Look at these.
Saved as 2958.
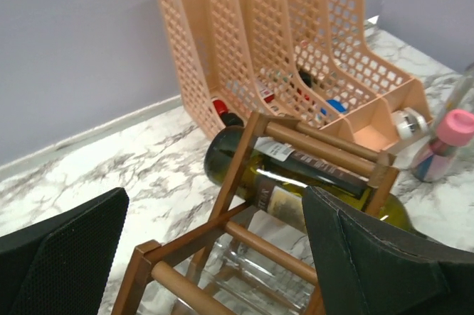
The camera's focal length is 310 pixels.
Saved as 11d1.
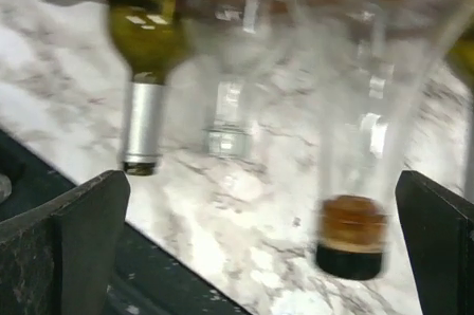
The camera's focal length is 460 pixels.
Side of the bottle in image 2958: right.
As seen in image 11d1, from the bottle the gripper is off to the right.
